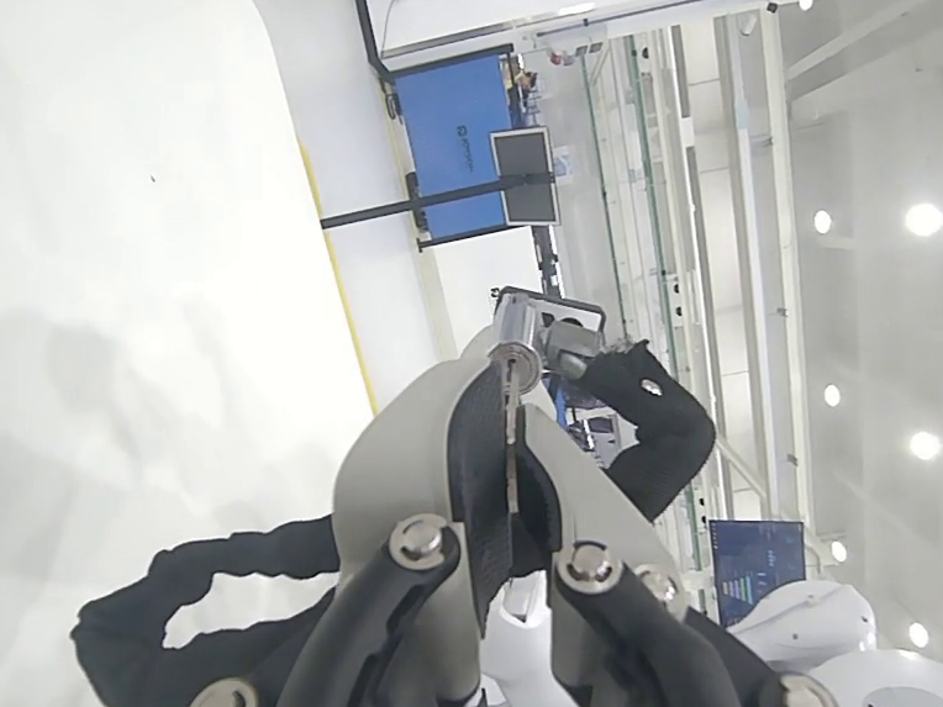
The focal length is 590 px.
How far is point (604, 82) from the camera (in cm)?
551.6
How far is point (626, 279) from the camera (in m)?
5.999
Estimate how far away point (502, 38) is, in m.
4.400
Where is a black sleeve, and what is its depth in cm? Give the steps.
Location: (675, 432)
Edge pixels: (588, 367), (691, 480)
Size in the image = √((691 − 588)² + (480 − 367)²) = 153 px
Actual size ≈ 5.0 cm
Distance = focal length × actual size / size in the image = 590 × 5.0 / 153 = 19.3 cm
